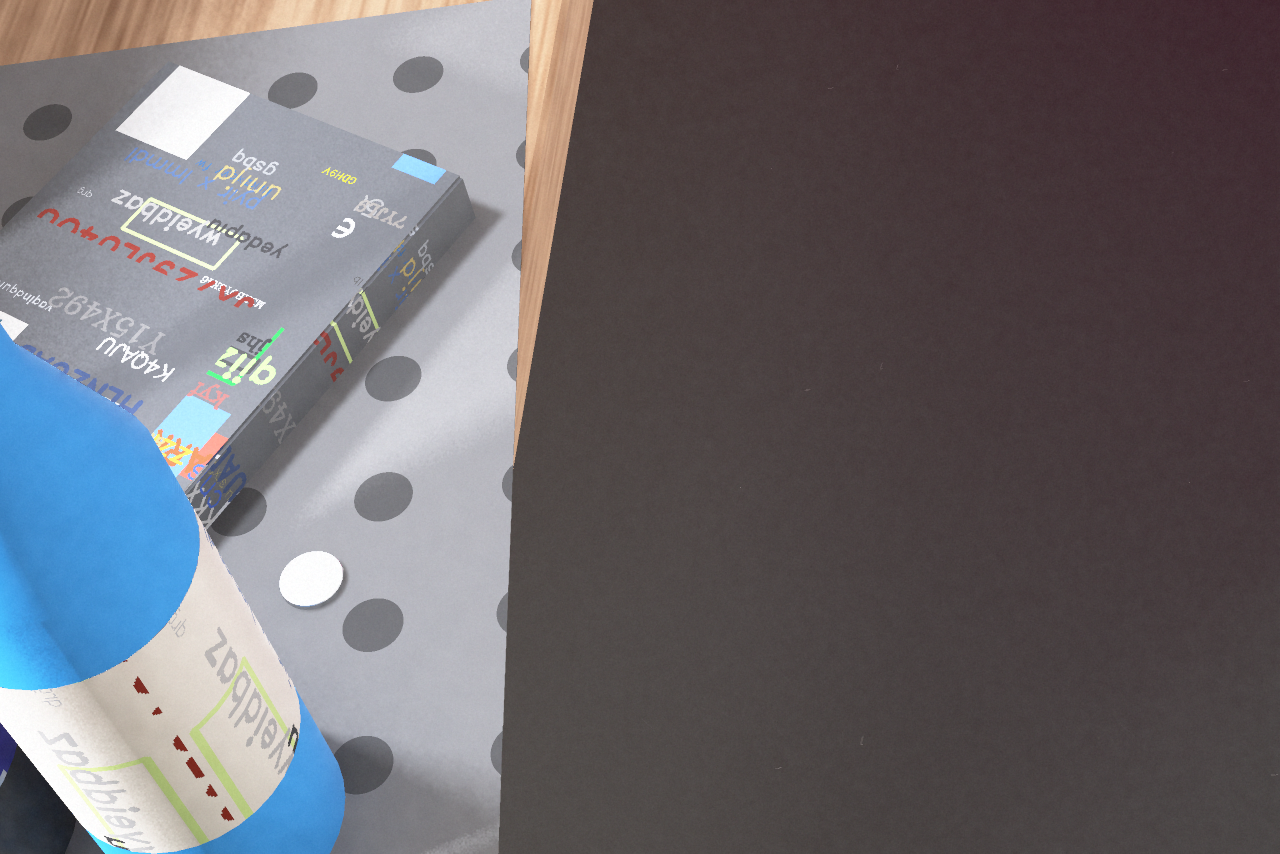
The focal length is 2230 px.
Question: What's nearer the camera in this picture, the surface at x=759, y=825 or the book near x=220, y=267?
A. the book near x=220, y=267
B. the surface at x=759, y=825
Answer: A.

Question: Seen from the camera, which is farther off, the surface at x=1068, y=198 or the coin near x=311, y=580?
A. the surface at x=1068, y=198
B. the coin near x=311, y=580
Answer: A.

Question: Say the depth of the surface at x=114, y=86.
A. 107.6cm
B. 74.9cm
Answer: B.

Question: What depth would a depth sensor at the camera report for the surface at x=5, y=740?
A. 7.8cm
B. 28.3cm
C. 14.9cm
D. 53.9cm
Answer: D.

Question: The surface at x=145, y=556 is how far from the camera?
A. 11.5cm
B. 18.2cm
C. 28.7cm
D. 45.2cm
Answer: D.

